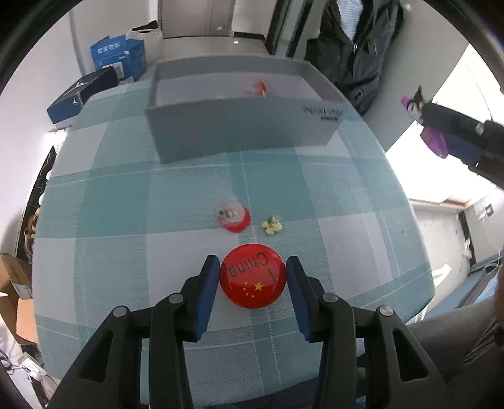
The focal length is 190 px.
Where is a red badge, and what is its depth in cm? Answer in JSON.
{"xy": [252, 277], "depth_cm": 11.1}
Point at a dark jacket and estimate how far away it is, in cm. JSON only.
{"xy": [352, 65], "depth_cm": 30.8}
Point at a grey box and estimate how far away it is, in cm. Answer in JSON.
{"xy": [203, 108], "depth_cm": 12.1}
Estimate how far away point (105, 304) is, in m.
0.104
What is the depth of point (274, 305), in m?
0.130
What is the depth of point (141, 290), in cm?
11.6
